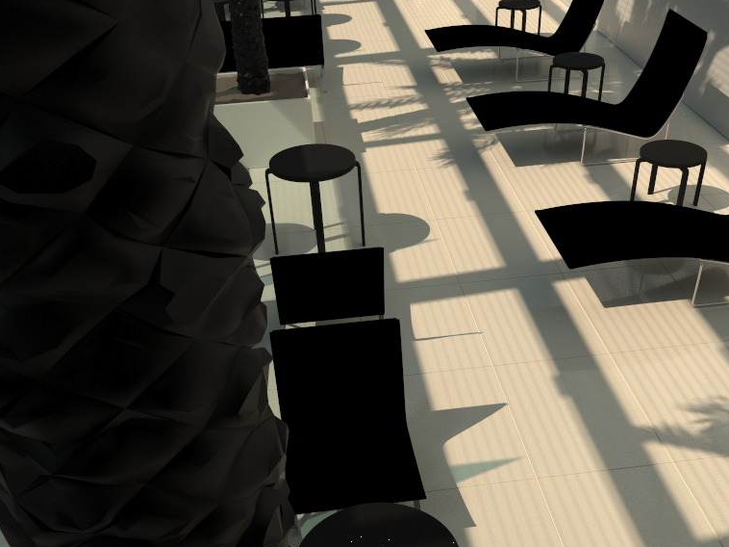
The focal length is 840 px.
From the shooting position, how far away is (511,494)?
457 cm

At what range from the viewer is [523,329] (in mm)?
6027

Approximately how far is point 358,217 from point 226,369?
720 centimetres

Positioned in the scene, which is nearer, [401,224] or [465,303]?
[465,303]

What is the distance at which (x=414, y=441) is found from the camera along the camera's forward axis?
5019 millimetres

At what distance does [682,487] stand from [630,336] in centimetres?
154

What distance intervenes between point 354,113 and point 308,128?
1513 mm

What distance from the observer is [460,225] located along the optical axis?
7.51 m

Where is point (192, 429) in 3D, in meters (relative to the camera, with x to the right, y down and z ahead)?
(-0.12, 0.11, 0.57)

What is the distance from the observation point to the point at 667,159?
7228 millimetres

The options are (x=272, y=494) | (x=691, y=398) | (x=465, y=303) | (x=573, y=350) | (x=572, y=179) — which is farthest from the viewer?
(x=572, y=179)

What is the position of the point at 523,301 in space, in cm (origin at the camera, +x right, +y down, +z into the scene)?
(120, 21, 636)

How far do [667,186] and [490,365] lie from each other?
336 centimetres

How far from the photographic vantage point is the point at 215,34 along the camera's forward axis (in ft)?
1.78

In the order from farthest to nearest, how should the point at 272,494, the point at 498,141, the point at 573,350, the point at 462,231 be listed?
the point at 498,141 → the point at 462,231 → the point at 573,350 → the point at 272,494

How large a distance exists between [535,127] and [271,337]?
574 centimetres

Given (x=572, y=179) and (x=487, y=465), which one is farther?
(x=572, y=179)

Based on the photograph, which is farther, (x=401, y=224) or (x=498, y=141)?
(x=498, y=141)

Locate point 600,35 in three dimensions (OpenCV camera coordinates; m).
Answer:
(3.30, -3.26, 12.36)

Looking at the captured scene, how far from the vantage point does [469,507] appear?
450 centimetres

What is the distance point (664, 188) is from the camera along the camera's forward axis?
7.97 metres

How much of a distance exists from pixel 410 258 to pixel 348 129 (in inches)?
119

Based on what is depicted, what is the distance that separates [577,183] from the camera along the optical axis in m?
8.15
